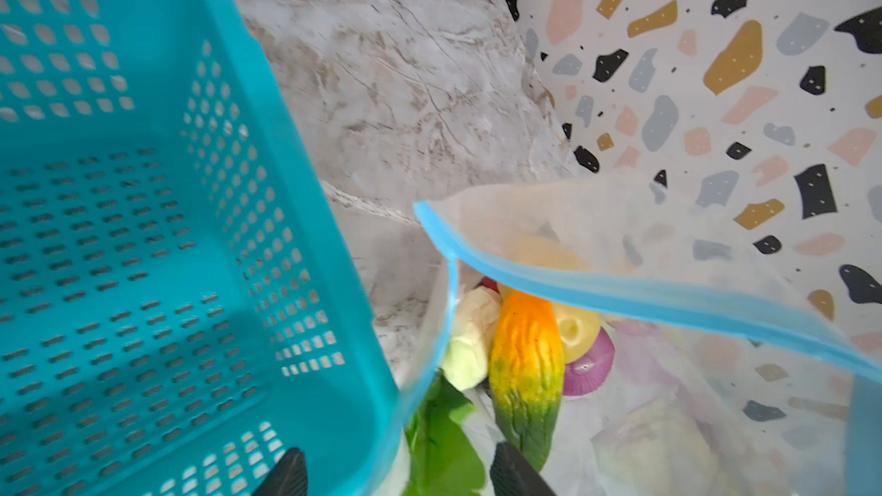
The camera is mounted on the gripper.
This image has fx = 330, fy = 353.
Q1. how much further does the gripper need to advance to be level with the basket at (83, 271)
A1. around 0.115 m

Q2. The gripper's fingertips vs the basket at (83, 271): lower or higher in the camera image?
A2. lower

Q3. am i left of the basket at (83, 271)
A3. nope

